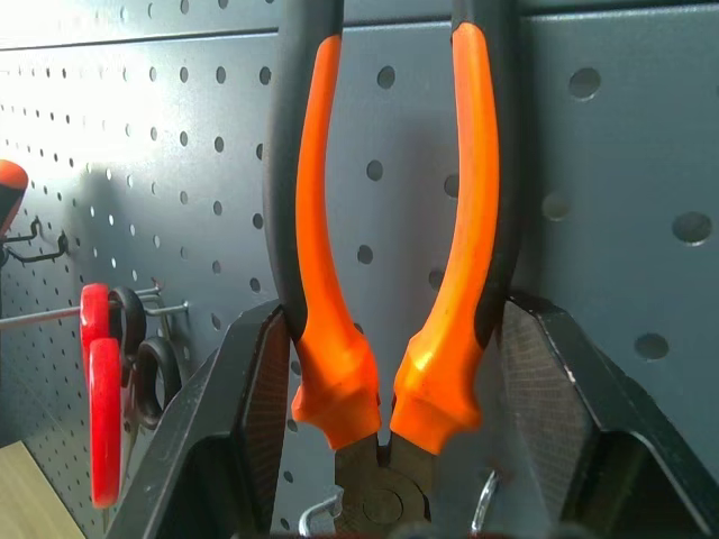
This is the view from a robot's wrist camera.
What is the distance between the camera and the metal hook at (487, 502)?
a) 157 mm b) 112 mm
b) 112 mm

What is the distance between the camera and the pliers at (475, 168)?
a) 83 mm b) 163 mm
a) 83 mm

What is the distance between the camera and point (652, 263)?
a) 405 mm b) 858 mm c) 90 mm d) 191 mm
c) 90 mm

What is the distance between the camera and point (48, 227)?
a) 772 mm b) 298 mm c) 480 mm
b) 298 mm

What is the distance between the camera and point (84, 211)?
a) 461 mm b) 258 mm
b) 258 mm

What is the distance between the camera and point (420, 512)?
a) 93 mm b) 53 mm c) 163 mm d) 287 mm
a) 93 mm

